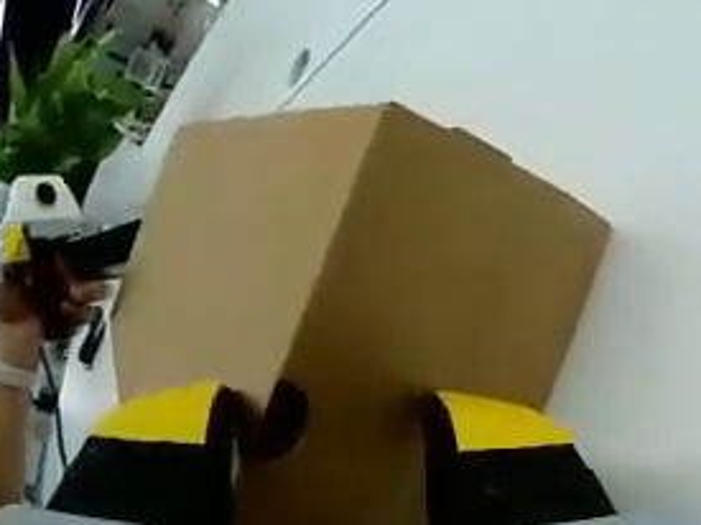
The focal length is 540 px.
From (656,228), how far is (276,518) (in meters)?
0.131

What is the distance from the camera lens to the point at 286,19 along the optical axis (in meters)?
0.567

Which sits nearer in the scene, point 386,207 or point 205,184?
point 386,207

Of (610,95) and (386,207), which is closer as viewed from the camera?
(386,207)

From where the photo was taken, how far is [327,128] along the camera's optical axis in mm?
119

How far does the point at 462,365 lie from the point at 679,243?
0.076m

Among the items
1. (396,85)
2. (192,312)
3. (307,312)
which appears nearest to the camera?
(307,312)

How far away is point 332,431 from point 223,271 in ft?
0.210

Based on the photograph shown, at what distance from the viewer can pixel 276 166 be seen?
5.57 inches

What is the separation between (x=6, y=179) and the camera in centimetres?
66.9

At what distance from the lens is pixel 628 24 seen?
0.168m

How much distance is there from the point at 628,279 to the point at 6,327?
19.60 inches

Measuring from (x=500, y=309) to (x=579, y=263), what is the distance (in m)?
0.039

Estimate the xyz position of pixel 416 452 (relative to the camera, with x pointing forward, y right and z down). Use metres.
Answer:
(0.123, 0.016, 0.046)

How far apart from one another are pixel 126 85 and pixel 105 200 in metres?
0.182

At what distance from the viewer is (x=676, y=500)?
0.115 m

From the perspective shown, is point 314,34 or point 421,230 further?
point 314,34

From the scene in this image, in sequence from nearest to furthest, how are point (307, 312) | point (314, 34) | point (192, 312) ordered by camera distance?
point (307, 312) → point (192, 312) → point (314, 34)

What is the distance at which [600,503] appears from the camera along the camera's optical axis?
0.242 ft

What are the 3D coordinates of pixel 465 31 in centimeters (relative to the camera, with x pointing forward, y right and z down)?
(26.0, 6.3, -11.9)

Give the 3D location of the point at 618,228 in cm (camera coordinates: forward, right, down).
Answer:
(15.9, 8.7, -0.8)

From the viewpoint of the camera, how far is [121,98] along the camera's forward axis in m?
0.728

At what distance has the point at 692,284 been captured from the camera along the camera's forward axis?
13.1cm
